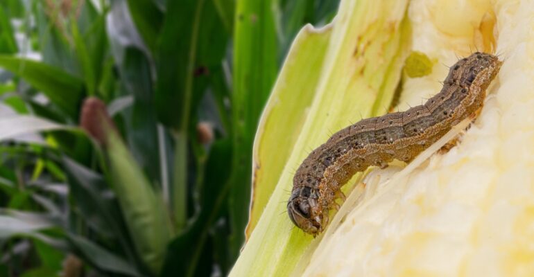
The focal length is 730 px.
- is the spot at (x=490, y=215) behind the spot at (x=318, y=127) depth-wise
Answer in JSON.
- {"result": false}
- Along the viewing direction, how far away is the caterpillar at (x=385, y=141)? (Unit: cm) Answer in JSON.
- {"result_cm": 9}
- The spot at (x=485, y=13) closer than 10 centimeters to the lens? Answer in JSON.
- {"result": true}
